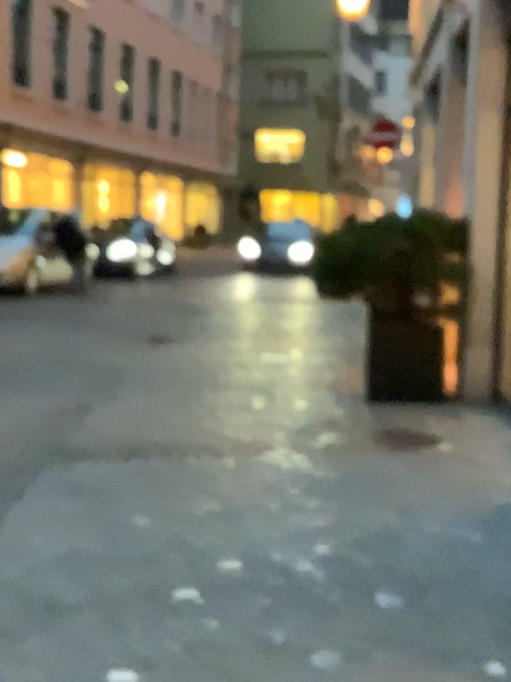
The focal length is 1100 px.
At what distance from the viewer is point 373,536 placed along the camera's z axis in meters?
4.60

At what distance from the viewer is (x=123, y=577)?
4.06 metres

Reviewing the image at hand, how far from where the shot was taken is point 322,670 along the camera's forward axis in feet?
10.5

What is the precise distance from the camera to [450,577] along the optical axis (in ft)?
13.3

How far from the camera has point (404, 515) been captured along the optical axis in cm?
492

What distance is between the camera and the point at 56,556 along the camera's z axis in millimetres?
4310
